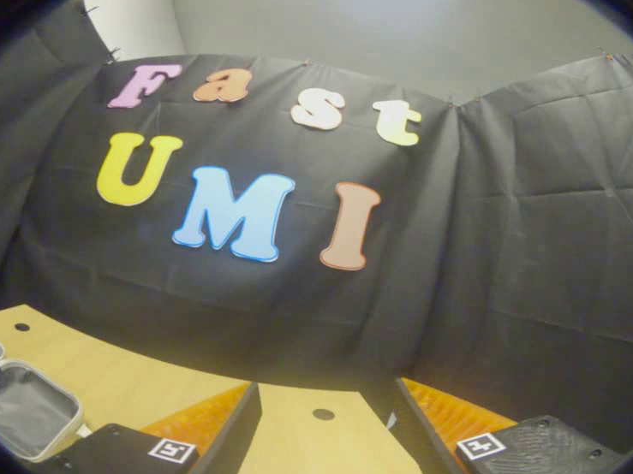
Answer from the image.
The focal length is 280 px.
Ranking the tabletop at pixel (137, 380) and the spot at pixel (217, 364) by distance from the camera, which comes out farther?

The spot at pixel (217, 364)

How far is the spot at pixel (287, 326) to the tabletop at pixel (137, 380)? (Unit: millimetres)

Roughly 439 millimetres

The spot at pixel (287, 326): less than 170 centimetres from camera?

Yes

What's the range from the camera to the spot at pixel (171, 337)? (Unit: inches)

Roughly 25.9 inches

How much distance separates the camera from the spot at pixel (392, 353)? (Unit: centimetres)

Roughly 73.6 centimetres

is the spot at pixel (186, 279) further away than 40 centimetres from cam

Yes

